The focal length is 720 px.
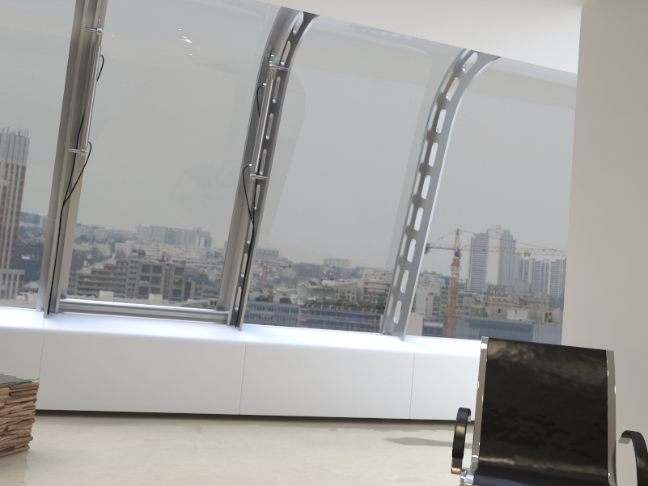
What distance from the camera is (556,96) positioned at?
21.7 ft

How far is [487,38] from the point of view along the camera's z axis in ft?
16.0

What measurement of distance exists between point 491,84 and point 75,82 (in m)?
3.53

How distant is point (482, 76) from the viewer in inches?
247

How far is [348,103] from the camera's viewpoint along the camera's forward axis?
6.10 m

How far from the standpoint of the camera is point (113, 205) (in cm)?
565

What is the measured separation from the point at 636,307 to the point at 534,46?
2.06 m

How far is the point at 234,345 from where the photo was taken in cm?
573

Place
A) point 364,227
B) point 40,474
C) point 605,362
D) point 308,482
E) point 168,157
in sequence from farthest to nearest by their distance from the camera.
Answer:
point 364,227 > point 168,157 > point 308,482 > point 40,474 > point 605,362

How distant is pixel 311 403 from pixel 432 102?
2.80m

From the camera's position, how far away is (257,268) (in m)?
6.21

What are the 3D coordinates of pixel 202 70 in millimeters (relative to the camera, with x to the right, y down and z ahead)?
(-959, -1363, 5597)

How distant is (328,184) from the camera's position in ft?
20.5

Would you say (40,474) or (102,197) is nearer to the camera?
(40,474)

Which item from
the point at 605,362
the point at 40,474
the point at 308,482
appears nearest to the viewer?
the point at 605,362

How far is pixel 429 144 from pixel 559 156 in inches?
56.1

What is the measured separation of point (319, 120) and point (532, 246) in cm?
259

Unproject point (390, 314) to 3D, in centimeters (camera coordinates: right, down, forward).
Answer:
(62, 67, 676)

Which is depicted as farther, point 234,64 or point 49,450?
point 234,64

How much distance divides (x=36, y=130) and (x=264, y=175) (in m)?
1.77

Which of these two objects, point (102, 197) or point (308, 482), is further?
point (102, 197)

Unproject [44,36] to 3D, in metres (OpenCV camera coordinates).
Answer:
(-2.05, -1.51, 5.14)

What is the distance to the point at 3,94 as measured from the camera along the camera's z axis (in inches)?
203
